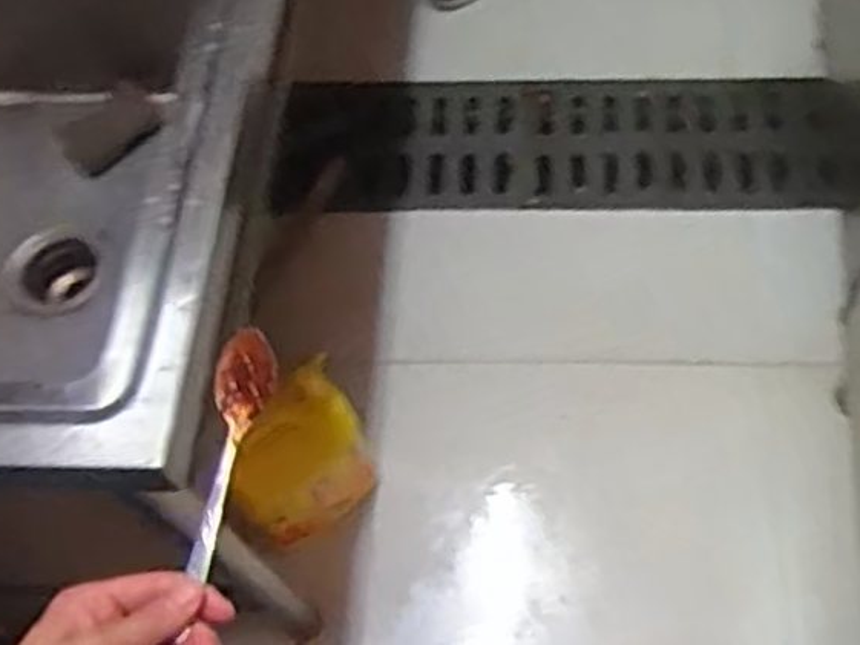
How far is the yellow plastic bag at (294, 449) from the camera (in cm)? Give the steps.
Edge pixels: (230, 501), (363, 425)
Physical size ≈ 20.5 cm
Apparent size = √((363 − 230)² + (501 − 425)²) = 153 px
Focal length ≈ 1000 px
Depth = focal length × physical size ÷ apparent size = 1000 × 20.5 ÷ 153 = 134.0 cm
